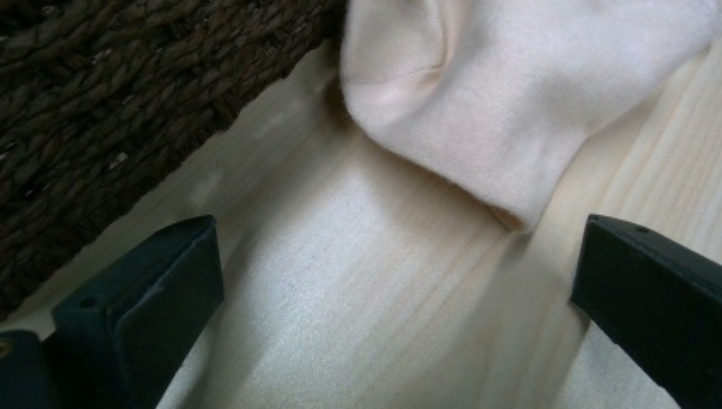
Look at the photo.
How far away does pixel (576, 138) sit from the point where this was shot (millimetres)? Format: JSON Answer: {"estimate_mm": 103}
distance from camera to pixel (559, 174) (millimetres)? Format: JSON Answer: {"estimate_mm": 106}
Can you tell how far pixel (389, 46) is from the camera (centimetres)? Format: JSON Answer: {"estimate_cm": 10.9}
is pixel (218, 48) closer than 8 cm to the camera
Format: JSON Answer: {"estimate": false}
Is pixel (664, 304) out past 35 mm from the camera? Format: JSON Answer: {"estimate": true}
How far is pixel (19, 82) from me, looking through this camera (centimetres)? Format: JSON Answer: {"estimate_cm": 6.9}
